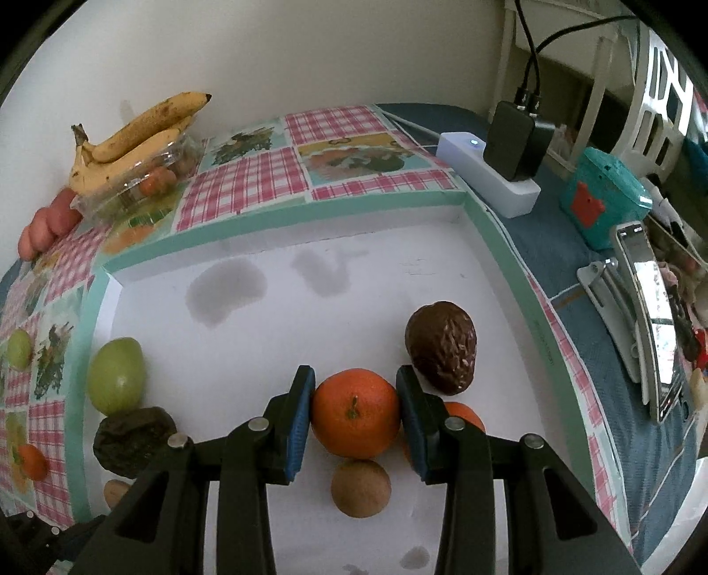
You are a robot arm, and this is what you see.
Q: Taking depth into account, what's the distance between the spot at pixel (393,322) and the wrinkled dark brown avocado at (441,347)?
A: about 0.041m
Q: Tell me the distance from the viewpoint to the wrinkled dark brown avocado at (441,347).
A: about 0.117m
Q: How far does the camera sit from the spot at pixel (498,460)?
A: about 0.065m
